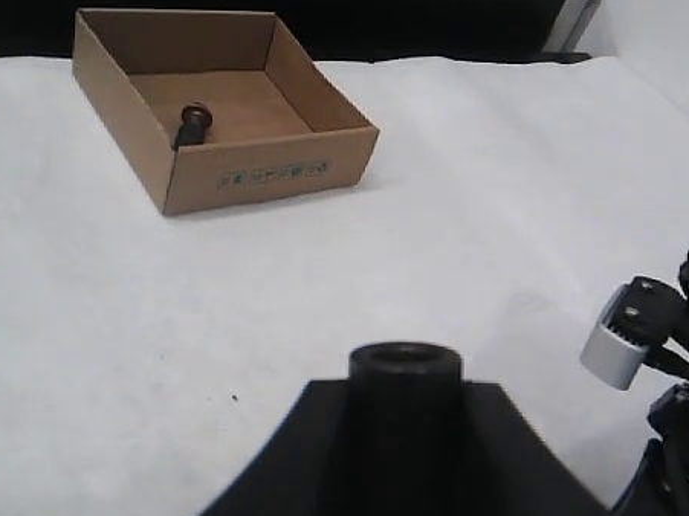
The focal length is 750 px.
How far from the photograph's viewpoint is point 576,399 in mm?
454

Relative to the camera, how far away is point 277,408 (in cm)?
38.1

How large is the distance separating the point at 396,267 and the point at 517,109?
0.981 feet

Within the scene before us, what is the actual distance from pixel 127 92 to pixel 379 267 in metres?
0.186

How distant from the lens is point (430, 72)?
2.320 feet

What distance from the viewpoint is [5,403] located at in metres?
0.341

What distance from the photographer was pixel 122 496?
1.071 ft

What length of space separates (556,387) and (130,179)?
288mm

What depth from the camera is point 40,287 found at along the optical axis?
39.0 cm

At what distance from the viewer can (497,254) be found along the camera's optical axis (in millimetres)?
534

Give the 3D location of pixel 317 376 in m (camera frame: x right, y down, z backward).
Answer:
(-0.014, 0.063, -0.404)

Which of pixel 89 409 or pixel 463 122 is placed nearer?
pixel 89 409

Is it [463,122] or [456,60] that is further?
[456,60]

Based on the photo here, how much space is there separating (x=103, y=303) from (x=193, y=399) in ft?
0.233

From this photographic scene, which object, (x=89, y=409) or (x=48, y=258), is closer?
(x=89, y=409)

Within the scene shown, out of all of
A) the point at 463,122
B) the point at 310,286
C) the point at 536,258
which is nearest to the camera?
the point at 310,286

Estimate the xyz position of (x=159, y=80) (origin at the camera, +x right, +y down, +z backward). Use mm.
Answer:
(-132, -128, -551)

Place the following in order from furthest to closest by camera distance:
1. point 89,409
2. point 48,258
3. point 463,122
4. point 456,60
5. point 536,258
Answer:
point 456,60 > point 463,122 > point 536,258 > point 48,258 > point 89,409

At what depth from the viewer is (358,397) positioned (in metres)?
0.111

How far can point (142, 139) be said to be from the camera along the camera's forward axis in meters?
0.454

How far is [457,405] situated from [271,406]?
0.918 feet

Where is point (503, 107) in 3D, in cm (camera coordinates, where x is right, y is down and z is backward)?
(15.1, -14.3, -70.3)

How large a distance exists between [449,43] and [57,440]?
613 millimetres
